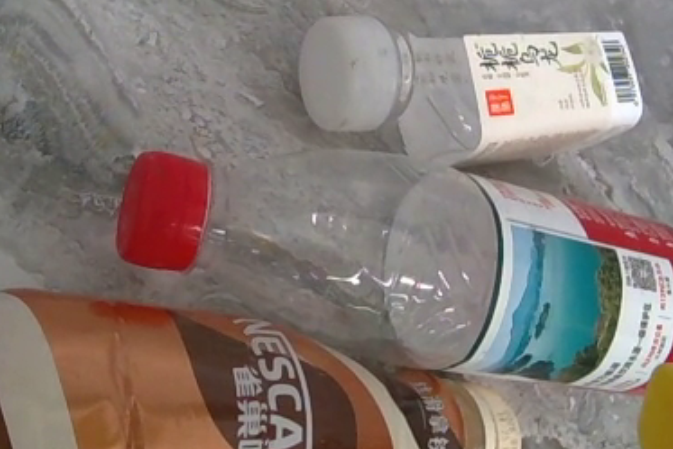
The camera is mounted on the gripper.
[request] Which way should the camera turn, right or left, for the red-cap bottle at (163, 217) to leave the frame before whatever is at the centre of the current view does?
[reply] Right.
[request] Which side of the photo is the red-cap bottle at (163, 217) on, right or left?
[reply] Left.
